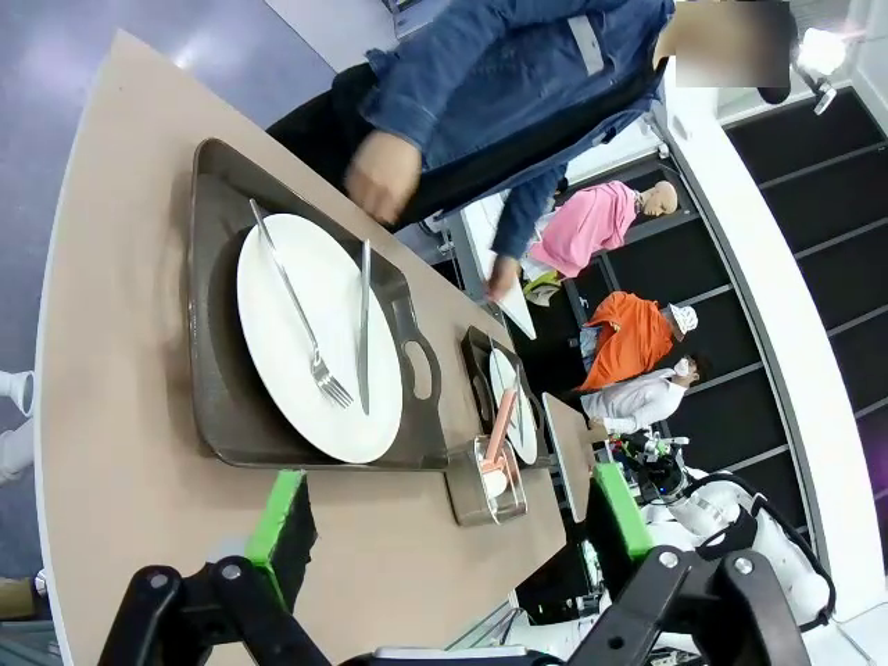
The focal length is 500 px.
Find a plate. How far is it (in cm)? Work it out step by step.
Pixel: (325, 276)
Opposite edges: (266, 217), (371, 460)
Size in pixels = sqrt((371 - 266)^2 + (460 - 217)^2) = 265 px
Actual size ≈ 24.8 cm
Depth = focal length * actual size / size in pixels = 500 * 24.8 / 265 = 46.8 cm
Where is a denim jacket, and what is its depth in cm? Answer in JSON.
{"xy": [514, 49], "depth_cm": 66.0}
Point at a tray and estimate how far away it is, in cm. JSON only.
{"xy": [242, 426], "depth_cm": 35.0}
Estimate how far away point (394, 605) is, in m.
0.45
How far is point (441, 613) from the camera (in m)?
0.52
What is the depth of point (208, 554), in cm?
28.0
